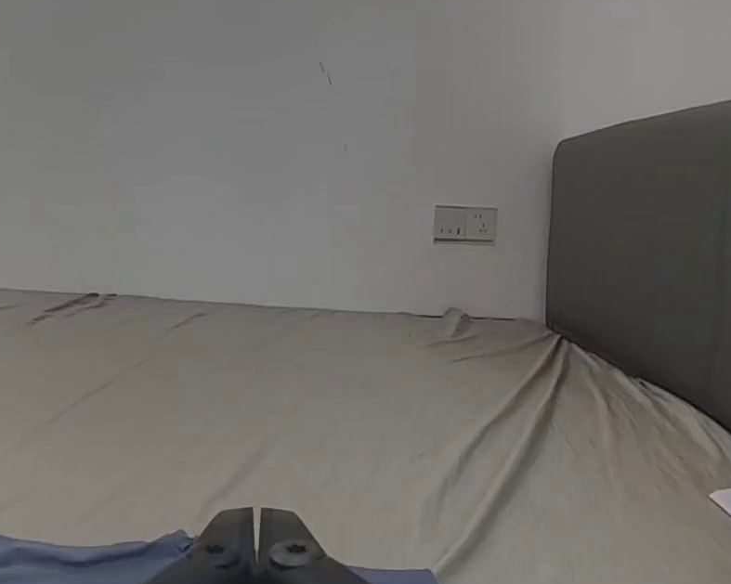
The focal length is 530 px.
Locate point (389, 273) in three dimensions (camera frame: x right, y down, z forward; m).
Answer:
(0.067, -0.050, 1.439)

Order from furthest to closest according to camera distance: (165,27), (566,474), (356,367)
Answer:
1. (165,27)
2. (356,367)
3. (566,474)

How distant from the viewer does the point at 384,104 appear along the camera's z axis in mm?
1356

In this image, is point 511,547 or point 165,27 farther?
point 165,27

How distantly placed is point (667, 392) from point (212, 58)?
132.2cm

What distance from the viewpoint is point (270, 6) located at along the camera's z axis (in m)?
1.28

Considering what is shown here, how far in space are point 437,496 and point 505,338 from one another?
0.75 m

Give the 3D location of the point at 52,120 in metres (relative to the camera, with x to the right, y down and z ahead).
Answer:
(-0.887, -0.505, 1.281)

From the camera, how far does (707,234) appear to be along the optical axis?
0.74 meters

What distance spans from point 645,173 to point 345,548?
33.97 inches

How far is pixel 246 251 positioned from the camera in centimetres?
139.7

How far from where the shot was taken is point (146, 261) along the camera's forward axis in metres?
1.38

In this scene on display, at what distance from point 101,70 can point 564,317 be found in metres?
1.42

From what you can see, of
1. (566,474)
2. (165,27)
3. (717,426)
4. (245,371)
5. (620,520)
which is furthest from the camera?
(165,27)

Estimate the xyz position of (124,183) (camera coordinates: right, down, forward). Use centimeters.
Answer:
(-66.3, -30.6, 133.5)

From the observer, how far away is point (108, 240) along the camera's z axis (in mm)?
1358

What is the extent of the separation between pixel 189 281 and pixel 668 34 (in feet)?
4.32

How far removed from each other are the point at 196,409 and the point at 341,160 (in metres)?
0.86

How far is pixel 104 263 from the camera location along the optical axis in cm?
136.9

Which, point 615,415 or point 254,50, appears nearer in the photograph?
point 615,415

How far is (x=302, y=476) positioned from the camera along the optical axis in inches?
22.19

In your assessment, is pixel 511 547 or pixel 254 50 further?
pixel 254 50

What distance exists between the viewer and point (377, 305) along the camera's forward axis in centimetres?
145.2
